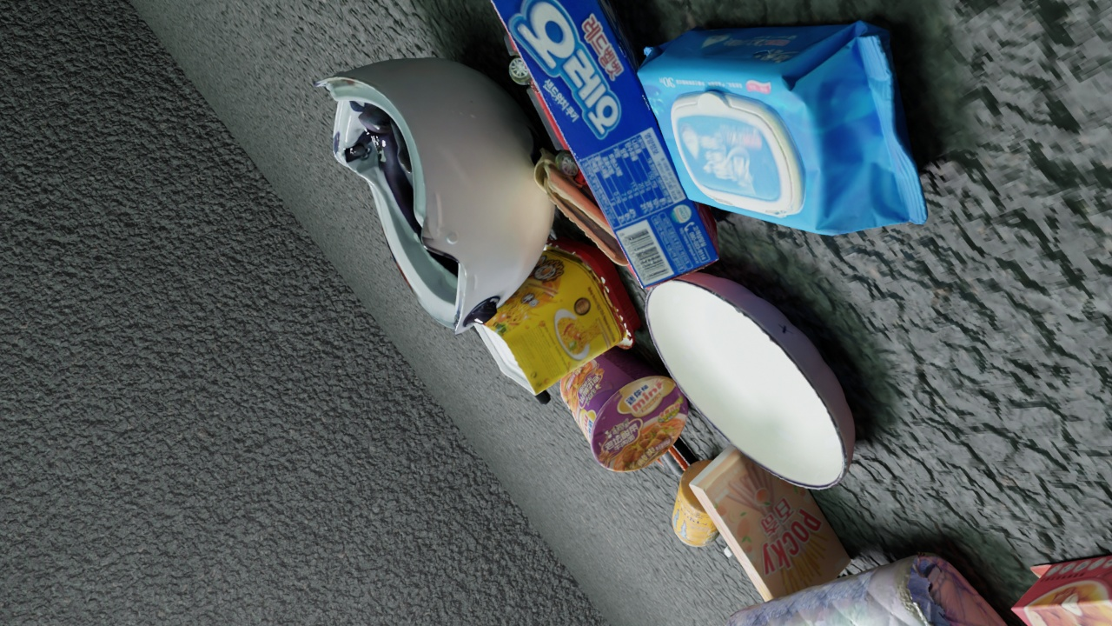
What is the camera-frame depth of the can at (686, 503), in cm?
86.7
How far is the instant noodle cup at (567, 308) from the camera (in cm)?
76.4
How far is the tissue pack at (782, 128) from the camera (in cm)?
39.2
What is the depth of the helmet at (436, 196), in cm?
69.6
